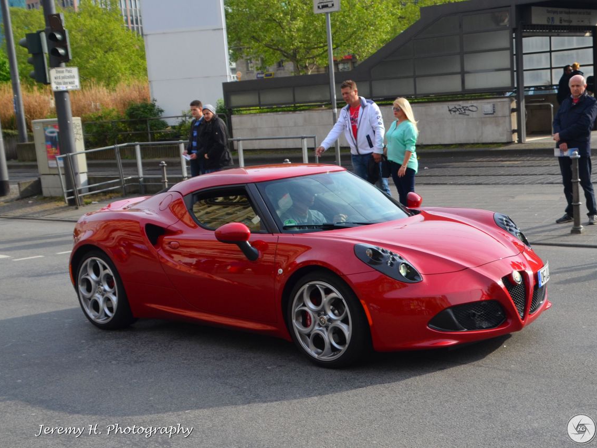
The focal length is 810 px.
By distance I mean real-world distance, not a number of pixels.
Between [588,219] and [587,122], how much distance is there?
1.23m

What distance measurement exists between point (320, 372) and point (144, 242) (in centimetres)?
193

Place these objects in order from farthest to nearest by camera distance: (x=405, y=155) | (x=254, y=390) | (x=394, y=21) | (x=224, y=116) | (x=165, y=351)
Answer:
(x=394, y=21)
(x=224, y=116)
(x=405, y=155)
(x=165, y=351)
(x=254, y=390)

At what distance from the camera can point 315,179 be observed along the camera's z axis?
6.11m

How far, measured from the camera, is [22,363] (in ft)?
19.4

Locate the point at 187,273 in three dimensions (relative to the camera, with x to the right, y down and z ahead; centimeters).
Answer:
(-82, 37, 596)

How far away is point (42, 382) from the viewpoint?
5.41 meters

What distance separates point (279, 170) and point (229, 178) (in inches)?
15.8

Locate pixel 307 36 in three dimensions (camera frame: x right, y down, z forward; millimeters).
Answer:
(470, -9854, 42466)

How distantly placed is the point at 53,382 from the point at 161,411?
43.6 inches

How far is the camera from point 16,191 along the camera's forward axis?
20.8 m

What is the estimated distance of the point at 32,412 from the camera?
4815mm

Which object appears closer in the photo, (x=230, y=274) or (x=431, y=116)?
(x=230, y=274)

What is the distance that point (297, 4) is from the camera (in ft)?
138

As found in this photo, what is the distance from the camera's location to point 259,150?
25187mm

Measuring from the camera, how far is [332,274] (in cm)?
509

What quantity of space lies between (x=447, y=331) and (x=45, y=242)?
908 centimetres

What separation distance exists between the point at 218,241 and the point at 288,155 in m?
18.0

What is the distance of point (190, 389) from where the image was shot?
5.04 m

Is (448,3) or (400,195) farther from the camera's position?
(448,3)

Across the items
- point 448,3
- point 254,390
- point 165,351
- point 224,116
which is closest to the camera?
point 254,390

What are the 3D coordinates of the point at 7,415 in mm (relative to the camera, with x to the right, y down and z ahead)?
(-1730, 1135, 4817)

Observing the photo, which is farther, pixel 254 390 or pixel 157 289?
pixel 157 289
